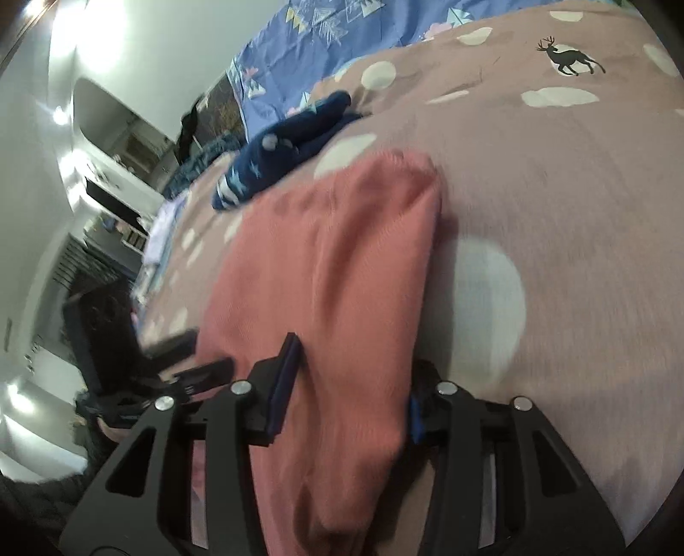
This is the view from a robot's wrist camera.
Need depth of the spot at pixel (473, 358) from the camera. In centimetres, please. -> 7.7 centimetres
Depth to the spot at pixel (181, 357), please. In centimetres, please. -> 19.8 centimetres
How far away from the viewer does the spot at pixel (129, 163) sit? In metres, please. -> 2.582 metres
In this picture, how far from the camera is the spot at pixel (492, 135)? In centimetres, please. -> 11.9 centimetres
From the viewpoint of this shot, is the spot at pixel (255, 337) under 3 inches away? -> no
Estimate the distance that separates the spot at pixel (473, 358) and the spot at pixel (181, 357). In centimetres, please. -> 23.2 centimetres
